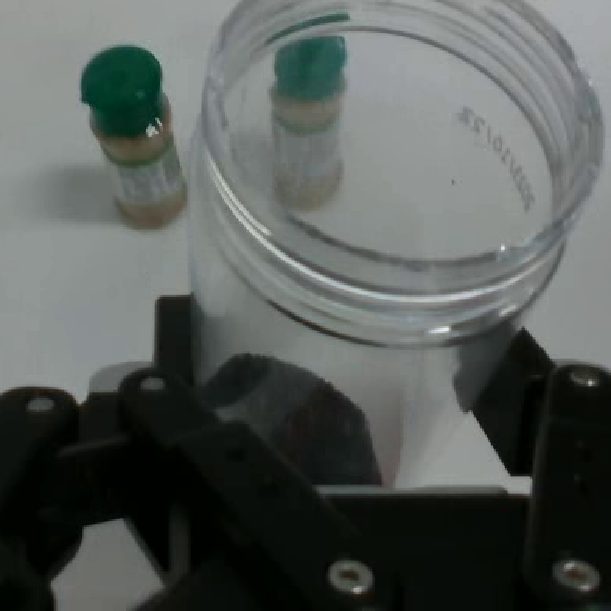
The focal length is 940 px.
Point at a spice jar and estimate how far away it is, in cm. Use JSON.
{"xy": [125, 98], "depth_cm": 40.1}
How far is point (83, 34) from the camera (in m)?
0.562
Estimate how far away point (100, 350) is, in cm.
45.1
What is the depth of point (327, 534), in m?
0.101
